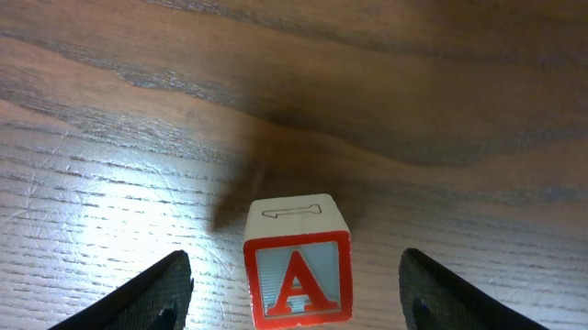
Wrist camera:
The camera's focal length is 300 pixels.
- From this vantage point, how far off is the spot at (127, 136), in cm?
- 10.0 cm
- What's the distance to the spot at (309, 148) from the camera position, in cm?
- 10.4 cm
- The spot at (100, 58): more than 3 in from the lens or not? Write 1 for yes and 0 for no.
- 1
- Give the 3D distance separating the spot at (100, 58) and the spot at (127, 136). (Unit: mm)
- 26 mm
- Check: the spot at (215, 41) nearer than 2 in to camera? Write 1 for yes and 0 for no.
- 0
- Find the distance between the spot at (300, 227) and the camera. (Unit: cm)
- 8.2 cm
